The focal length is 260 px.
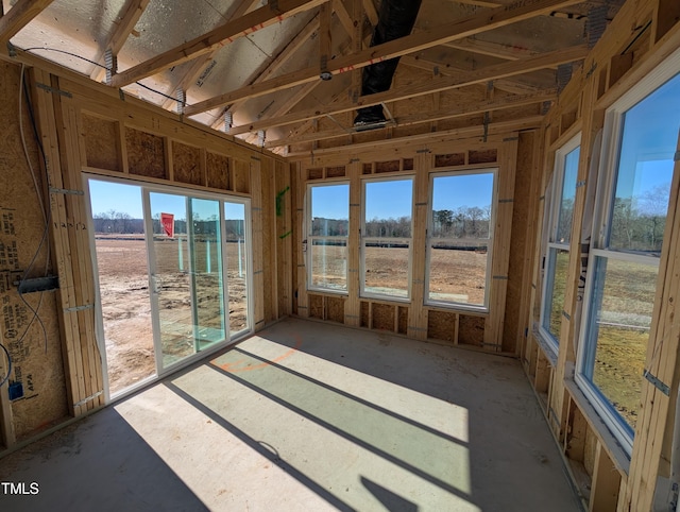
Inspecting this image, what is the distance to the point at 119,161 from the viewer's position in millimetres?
2572

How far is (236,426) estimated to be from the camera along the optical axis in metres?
2.25

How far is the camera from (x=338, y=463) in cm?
189

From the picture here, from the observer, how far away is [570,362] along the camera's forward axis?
6.48 ft

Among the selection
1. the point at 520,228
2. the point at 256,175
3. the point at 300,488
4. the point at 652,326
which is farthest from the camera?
the point at 256,175

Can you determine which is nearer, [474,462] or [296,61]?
[474,462]

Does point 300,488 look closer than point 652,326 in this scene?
No

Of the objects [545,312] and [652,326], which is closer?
[652,326]

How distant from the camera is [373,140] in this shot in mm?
4027

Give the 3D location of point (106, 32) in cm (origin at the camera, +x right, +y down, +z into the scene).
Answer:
(-196, -188, 217)

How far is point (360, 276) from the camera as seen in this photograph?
14.5 feet

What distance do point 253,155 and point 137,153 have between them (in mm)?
1673

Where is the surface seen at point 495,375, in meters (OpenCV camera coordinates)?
(1.86, 1.43, 3.08)

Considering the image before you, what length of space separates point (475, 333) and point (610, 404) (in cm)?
225

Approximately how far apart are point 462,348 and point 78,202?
4.73 m

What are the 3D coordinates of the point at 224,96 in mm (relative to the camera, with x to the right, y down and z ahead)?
(-1150, -1595, 2574)

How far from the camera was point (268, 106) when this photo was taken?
3809mm

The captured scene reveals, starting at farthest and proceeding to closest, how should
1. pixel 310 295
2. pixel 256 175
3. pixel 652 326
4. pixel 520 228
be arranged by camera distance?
pixel 310 295
pixel 256 175
pixel 520 228
pixel 652 326

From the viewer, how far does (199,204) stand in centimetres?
341

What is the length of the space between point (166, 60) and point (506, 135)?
3.78 m

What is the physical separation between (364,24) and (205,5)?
1746 mm

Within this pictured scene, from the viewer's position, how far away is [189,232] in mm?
3277

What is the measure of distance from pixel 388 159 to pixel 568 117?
216cm
